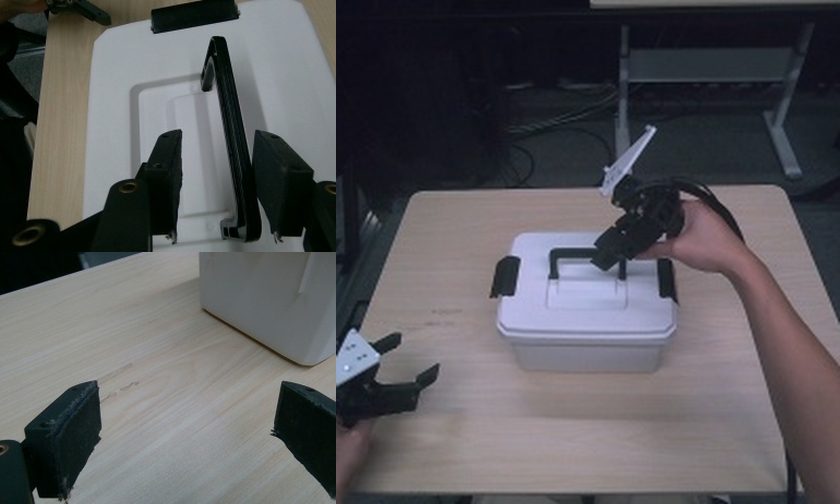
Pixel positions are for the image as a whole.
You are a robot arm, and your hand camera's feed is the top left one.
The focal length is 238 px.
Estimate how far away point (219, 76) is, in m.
0.12
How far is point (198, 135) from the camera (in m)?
0.16
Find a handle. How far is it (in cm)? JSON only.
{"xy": [230, 142], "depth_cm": 10.0}
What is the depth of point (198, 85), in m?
0.17
